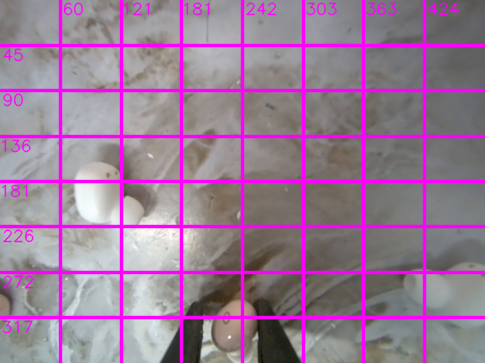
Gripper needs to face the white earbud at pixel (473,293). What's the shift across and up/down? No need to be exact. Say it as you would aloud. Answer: right three inches; up one inch
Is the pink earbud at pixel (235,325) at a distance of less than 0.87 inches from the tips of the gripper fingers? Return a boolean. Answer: true
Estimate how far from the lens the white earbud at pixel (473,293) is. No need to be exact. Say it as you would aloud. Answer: three inches
